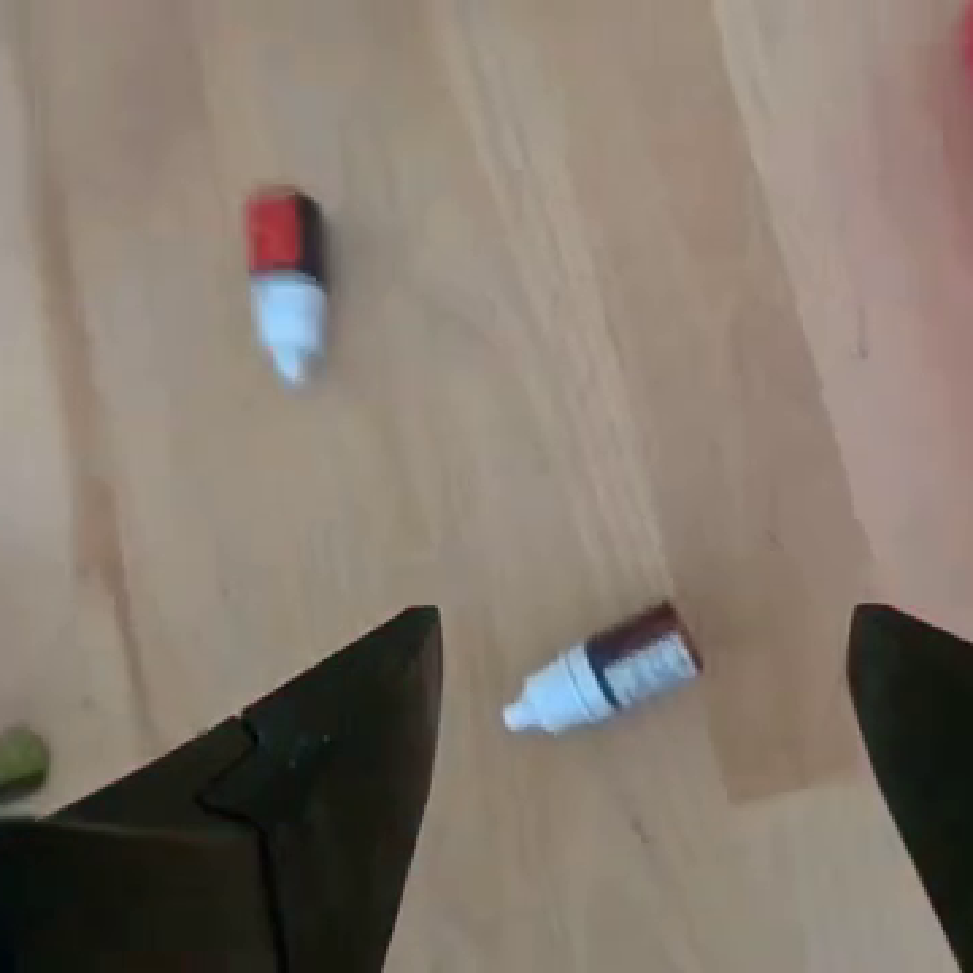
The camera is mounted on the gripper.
Prompt: Looking from the camera, where would a wedge on the small bottle at column 636, row 660 stop it from drifting sideways into the white cap at column 287, row 293, right or left?
Response: Left

Prompt: Which side of the white cap at column 287, row 293 is the small bottle at column 636, row 660 not on, left or right?
Response: Left

Prompt: Reading the image line by line, starting at the top like a page of text, which of the white cap at column 287, row 293 or the small bottle at column 636, row 660 comes later?
Response: The small bottle

